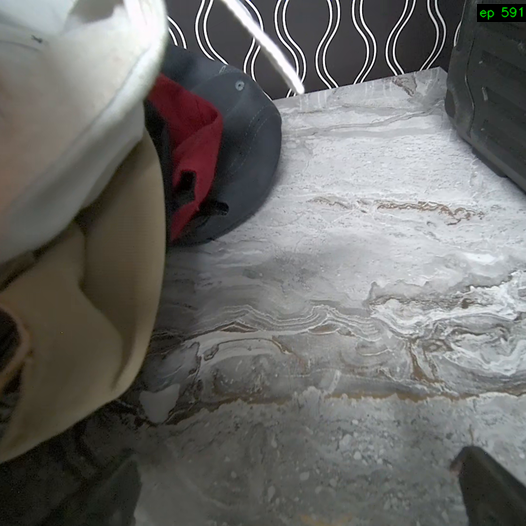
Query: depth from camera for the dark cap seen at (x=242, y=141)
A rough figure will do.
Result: 26 centimetres
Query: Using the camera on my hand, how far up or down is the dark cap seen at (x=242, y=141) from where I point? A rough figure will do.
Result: Up by 7 centimetres
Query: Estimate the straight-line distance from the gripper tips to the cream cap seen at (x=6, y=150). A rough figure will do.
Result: 12 centimetres
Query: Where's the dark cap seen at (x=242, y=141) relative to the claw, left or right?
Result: Left
